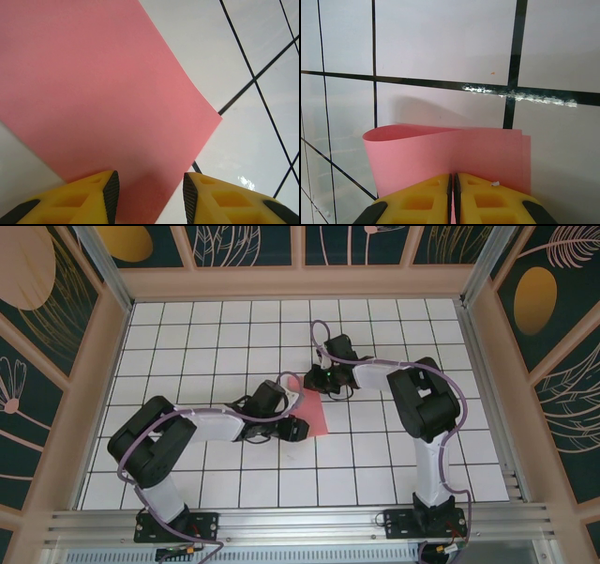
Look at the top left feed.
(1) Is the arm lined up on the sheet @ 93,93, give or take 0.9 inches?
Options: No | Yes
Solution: No
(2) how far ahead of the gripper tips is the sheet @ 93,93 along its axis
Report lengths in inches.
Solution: 0.8 inches
